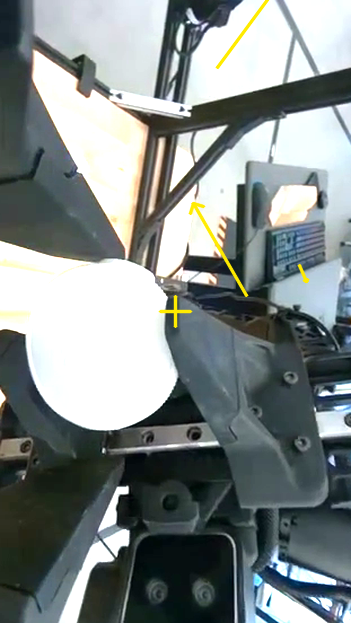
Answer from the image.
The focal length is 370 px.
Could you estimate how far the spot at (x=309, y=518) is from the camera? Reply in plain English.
Maybe 182 millimeters.

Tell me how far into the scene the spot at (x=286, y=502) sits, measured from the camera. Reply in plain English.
The depth is 118 millimeters.

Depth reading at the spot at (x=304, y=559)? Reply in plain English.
About 182 millimeters from the camera.

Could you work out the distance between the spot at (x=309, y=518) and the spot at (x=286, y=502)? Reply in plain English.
Around 84 millimeters.

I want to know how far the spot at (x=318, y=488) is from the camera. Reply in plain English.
Estimated at 117 millimeters.

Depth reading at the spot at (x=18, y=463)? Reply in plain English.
It's roughly 165 millimeters from the lens.

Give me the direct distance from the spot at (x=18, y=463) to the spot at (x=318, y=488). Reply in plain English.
Estimated: 130 millimeters.

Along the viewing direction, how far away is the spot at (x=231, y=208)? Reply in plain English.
Somewhere near 2465 millimeters.

